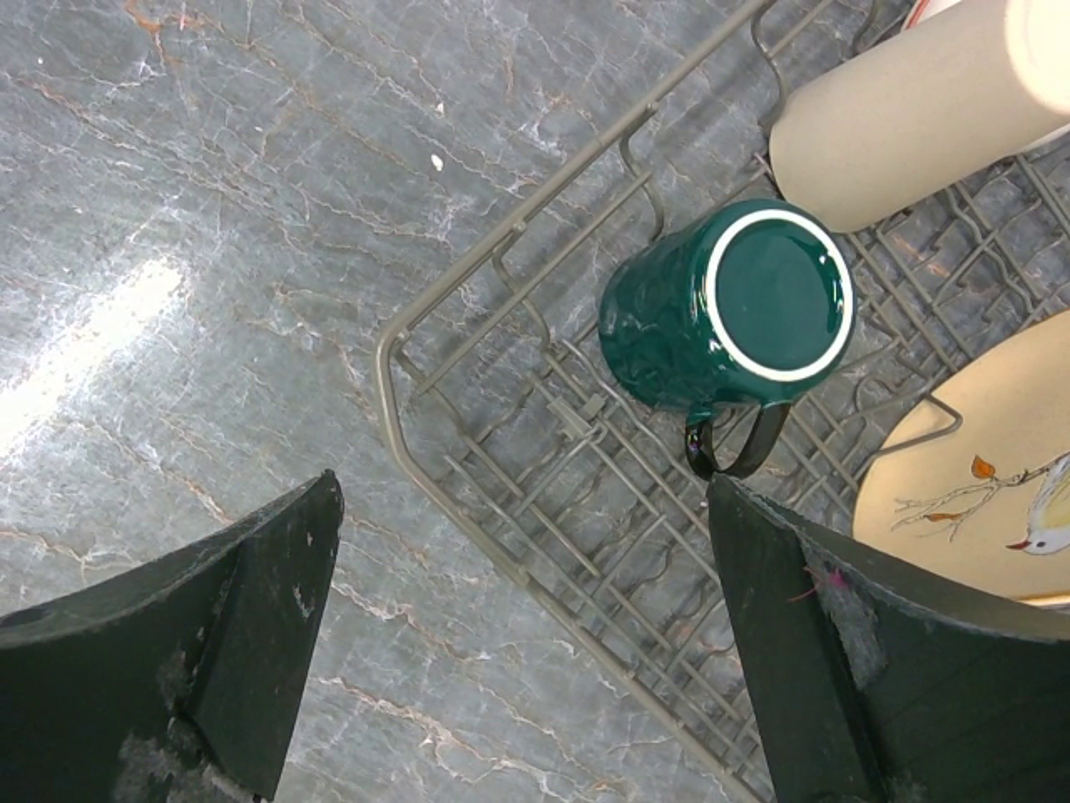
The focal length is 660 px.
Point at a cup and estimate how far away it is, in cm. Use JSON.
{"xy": [903, 116], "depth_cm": 28.4}
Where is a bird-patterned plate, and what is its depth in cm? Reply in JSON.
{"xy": [987, 485], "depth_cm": 32.0}
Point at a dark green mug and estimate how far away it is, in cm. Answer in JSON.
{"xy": [729, 310], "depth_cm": 25.3}
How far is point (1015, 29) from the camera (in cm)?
24.1
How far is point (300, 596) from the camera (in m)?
0.123
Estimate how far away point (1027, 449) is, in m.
0.317
